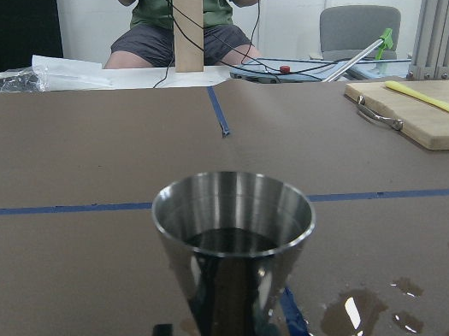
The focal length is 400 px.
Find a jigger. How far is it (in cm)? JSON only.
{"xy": [233, 229], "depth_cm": 20.8}
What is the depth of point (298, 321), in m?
0.22
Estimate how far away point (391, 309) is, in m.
0.23
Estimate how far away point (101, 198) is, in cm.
35.6
